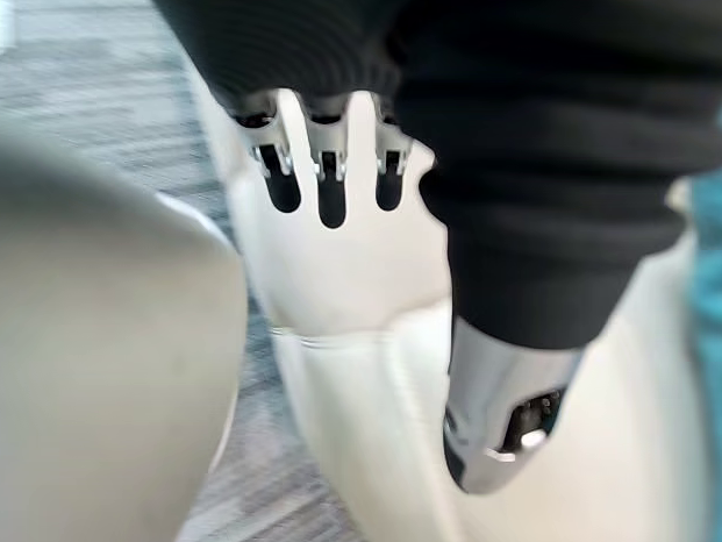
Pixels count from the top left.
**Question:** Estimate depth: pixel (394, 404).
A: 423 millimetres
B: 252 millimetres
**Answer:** B

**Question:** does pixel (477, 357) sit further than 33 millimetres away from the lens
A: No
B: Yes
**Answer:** B

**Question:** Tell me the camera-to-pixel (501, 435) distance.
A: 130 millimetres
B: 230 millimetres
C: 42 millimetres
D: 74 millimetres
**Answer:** D

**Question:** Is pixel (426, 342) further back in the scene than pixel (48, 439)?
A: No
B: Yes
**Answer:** B

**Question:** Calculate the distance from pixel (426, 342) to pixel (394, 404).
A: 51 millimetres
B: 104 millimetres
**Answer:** A

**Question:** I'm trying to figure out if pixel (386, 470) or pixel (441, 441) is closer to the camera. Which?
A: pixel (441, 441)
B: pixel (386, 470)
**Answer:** A

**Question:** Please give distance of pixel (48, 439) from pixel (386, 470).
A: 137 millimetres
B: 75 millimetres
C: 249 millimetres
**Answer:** C

